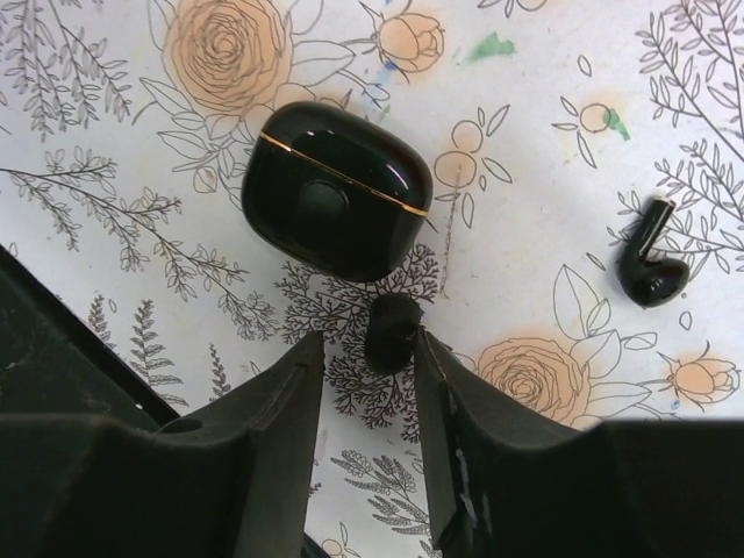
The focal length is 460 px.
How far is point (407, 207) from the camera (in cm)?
12.5
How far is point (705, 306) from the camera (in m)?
0.140
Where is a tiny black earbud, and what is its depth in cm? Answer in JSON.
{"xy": [396, 314], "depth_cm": 15.0}
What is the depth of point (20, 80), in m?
0.153
